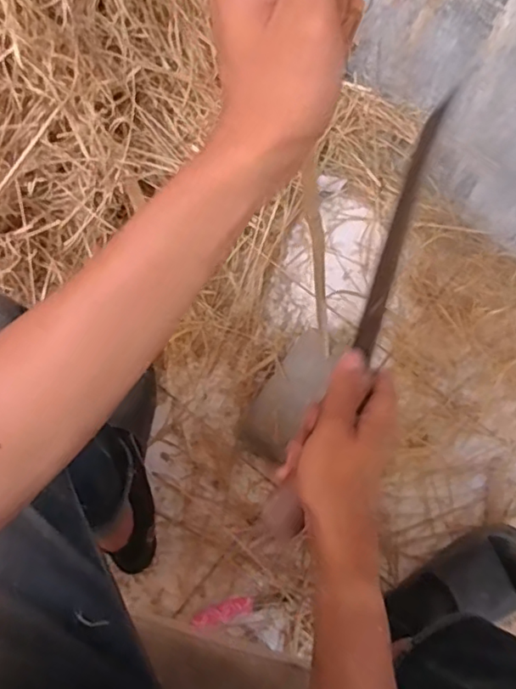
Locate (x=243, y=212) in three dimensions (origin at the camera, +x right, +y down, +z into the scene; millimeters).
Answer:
(-7, -69, 299)

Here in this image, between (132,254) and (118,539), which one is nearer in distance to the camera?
(132,254)

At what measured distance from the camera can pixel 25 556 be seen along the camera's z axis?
1.445 ft

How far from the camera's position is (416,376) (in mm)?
925

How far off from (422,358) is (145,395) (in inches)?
18.49

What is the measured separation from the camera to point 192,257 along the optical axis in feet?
0.987

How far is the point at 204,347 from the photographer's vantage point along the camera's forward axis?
96.1cm

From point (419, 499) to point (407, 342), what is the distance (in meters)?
0.265

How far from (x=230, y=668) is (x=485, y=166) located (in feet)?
2.715

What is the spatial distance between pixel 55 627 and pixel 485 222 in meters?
0.917

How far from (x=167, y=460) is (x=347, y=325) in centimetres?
37.9

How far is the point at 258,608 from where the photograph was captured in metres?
0.828

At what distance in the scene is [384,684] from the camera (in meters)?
0.344

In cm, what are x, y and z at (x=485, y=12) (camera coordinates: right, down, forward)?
(30.0, -43.7, 73.8)

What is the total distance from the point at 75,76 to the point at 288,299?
1.530 feet

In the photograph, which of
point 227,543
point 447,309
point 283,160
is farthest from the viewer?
point 447,309

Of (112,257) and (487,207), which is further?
(487,207)

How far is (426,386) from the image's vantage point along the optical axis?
92.8 centimetres

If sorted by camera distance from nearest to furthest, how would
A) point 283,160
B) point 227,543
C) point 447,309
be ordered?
point 283,160 → point 227,543 → point 447,309

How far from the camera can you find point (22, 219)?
2.685 ft

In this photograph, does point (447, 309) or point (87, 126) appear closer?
point (87, 126)

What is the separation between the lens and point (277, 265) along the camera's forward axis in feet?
3.340

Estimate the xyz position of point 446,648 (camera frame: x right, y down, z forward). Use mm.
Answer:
(210, 338, 604)
